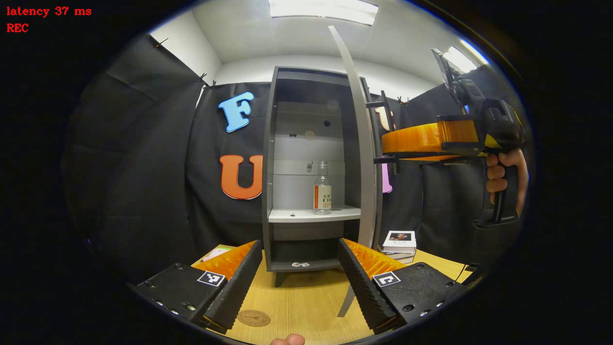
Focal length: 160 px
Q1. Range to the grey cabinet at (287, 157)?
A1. 70.1 cm

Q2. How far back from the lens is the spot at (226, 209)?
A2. 80.2 cm

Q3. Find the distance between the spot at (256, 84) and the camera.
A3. 95.7 cm

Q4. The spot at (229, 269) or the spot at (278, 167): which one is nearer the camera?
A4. the spot at (229, 269)

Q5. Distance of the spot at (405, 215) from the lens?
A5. 94.9 cm

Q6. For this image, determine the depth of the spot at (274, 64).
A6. 136.3 cm

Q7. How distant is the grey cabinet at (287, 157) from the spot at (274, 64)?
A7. 153.2 cm

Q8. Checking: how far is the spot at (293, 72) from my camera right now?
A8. 48.5 cm

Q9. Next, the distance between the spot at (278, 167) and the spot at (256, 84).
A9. 82.0 cm

